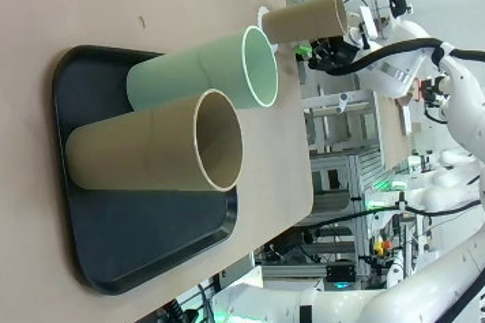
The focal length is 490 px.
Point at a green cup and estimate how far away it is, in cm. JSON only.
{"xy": [235, 64], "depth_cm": 47.7}
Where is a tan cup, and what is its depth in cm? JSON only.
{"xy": [180, 143], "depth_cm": 38.7}
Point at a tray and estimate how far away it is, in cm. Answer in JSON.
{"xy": [128, 235], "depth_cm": 54.8}
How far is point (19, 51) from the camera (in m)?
0.44
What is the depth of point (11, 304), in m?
0.41
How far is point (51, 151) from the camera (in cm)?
46.5
